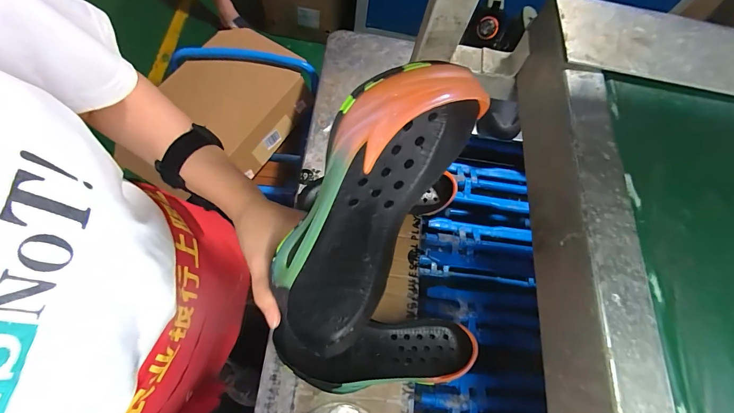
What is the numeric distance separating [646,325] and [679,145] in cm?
16.8

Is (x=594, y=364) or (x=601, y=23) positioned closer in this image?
(x=594, y=364)

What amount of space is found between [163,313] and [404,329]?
33.7 centimetres

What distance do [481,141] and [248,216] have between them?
1.959 feet

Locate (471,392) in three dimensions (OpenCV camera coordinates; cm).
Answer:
(17.8, 31.6, 58.8)

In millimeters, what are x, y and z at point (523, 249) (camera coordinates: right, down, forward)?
(313, 85, 692)

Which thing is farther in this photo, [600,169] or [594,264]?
[600,169]

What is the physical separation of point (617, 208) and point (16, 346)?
1.262 ft

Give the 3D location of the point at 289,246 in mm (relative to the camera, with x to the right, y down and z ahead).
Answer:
(-61, 31, 272)

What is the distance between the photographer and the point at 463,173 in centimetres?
76.3

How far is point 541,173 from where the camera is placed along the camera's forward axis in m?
0.322

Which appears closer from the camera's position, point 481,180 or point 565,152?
point 565,152

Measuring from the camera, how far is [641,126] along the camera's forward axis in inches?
11.95

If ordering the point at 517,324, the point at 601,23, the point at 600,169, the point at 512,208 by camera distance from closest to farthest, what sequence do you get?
the point at 600,169 < the point at 601,23 < the point at 517,324 < the point at 512,208

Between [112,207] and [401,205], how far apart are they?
199 millimetres

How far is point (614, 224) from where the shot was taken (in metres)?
0.261

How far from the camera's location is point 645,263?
0.254 metres

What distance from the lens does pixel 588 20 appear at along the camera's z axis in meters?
0.334

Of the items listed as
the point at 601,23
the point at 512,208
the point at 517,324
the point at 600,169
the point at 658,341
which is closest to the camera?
the point at 658,341

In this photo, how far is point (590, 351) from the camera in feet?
0.795

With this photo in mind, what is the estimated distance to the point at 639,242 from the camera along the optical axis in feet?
0.845

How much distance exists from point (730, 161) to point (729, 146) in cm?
1.5

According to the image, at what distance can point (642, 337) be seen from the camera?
231 mm
